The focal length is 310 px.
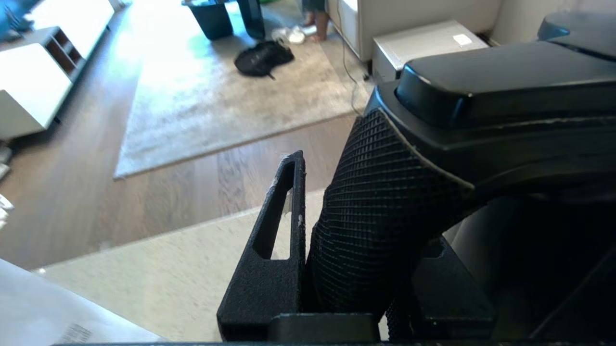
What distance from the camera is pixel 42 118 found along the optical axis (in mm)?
1957

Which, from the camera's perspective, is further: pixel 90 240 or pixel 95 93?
pixel 95 93

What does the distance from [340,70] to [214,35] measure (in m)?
1.20

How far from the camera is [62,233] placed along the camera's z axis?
1.52 metres

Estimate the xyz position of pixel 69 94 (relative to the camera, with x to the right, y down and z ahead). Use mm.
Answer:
(-1864, -634, 2401)

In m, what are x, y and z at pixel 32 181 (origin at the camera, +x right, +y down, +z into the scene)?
(-1.615, 0.037, 1.799)

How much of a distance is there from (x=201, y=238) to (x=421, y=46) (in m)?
1.61

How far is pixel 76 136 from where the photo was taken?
202.1 centimetres

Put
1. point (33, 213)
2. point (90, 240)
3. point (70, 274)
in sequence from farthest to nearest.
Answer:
point (33, 213) → point (90, 240) → point (70, 274)

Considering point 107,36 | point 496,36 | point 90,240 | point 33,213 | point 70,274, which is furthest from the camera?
point 107,36

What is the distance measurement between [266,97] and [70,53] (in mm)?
1652

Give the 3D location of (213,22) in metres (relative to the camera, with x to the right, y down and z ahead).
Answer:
(-0.772, -1.242, 2.509)

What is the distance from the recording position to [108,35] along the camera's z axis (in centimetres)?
308.6

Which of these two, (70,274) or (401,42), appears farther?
(401,42)

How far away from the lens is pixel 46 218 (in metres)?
1.59

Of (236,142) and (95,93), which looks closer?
(236,142)

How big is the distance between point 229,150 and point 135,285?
1470 millimetres

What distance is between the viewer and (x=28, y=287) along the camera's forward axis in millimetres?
346

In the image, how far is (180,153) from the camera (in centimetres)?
176.9

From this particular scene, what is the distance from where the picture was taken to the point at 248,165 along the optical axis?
1659 millimetres

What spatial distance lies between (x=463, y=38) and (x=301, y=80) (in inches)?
38.79

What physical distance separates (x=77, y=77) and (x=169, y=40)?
810 millimetres

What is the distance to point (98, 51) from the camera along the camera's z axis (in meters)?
2.86
